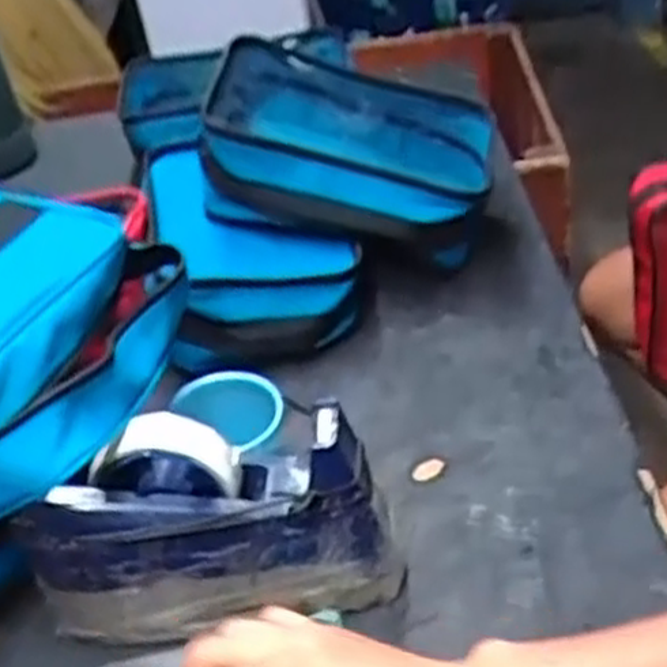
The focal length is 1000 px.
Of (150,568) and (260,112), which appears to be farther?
(260,112)

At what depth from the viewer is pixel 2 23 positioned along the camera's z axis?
76.68 inches

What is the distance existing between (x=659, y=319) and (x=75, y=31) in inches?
51.51

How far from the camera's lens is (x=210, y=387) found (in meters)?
0.651

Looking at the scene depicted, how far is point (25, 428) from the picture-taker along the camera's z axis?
0.503 m

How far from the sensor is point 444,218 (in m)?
0.811

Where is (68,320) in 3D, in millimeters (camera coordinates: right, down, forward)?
(-152, -7, 586)

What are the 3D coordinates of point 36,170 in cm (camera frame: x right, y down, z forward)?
(-35.4, -19.2, 123.6)

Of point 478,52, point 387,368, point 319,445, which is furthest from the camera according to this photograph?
point 478,52

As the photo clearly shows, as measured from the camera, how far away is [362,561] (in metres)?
0.557

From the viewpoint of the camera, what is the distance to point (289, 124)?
899 mm

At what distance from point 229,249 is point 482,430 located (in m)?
0.306

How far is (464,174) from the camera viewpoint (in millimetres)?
986

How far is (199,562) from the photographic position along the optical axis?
1.811ft

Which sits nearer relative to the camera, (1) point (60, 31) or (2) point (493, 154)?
(2) point (493, 154)

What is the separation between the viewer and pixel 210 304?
2.513 feet

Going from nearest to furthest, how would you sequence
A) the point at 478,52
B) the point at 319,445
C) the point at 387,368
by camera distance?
the point at 319,445, the point at 387,368, the point at 478,52

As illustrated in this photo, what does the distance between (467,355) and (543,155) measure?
0.695 m

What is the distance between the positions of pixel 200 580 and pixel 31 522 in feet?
0.316

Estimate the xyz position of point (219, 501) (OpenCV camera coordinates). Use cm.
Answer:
(-6.2, 9.2, 54.4)

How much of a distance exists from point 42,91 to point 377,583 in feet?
5.077

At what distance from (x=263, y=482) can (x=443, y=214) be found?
12.49 inches

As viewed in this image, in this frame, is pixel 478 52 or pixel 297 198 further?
pixel 478 52
